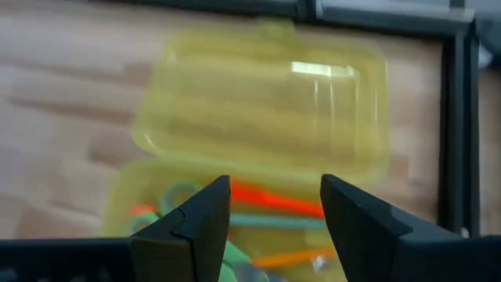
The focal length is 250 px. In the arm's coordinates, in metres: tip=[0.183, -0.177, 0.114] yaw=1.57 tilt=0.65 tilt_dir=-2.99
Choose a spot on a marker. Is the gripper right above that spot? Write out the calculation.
Marker: at (274, 199)
Where the gripper would land: (283, 200)
Gap right in the picture ≈ -0.008 m
Gap up in the picture ≈ 0.001 m
Picture right, in the arm's axes = (cos(yaw), sin(yaw)) = (cos(1.57), sin(1.57)) = (0.001, 1.000)
Picture up, in the arm's axes = (-sin(yaw), cos(yaw)) = (-1.000, 0.001)
Move = gap right * picture right + gap up * picture up = -0.008 * (0.001, 1.000) + 0.001 * (-1.000, 0.001) = (-0.001, -0.008) m
Goal = tip + move = (0.183, -0.177) + (-0.001, -0.008) = (0.182, -0.185) m
Length of the move = sqrt((-0.001)^2 + (-0.008)^2) = 0.008 m
Lined up (within 0.02 m)? 0.008 < 0.02, so yes
